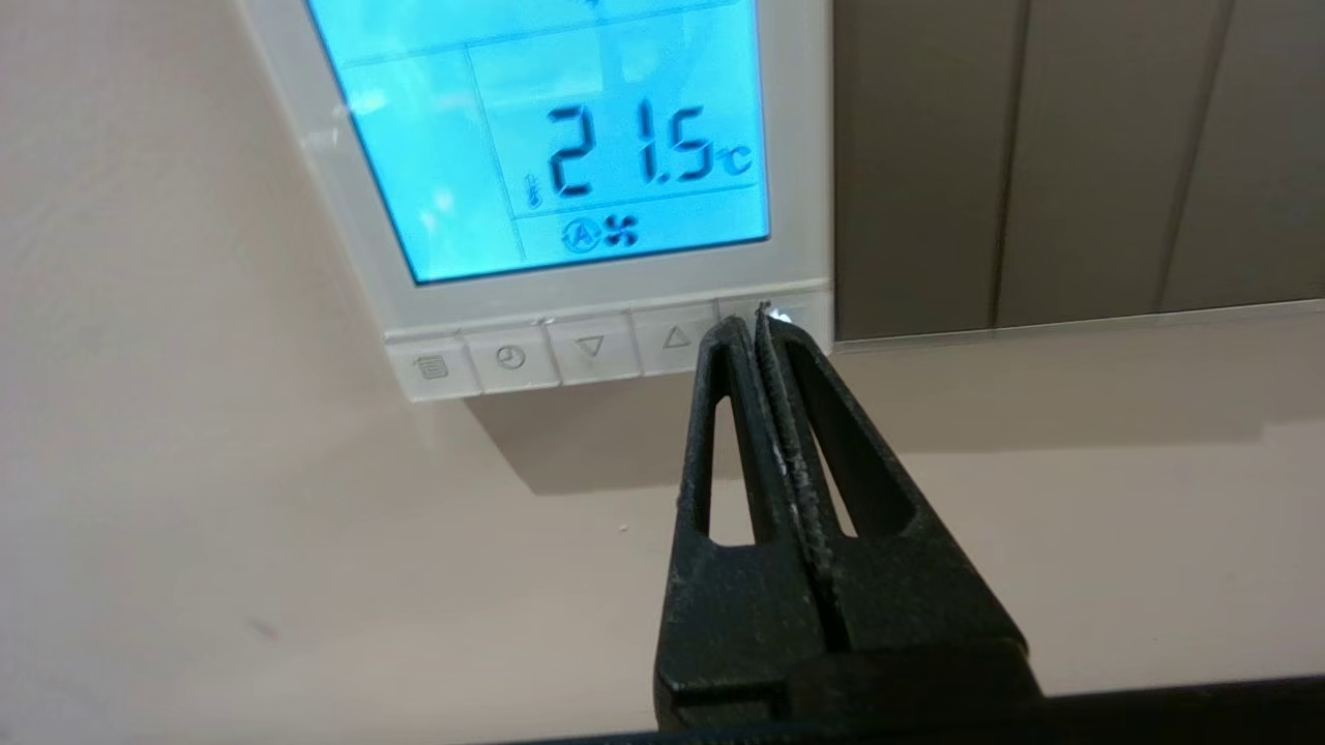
**Question:** Across the image, toward the buttons, which way does the grey switch plates @ [1077, 155] need to go? Left or right?
**Answer:** Left

**Question:** To reach the grey switch plates @ [1077, 155], which vertical direction in the picture must the buttons travel?
**Answer:** Up

**Question:** Can you tell me if the buttons is too wide for a gripper that opens to 3 centimetres? Return a boolean.
**Answer:** False

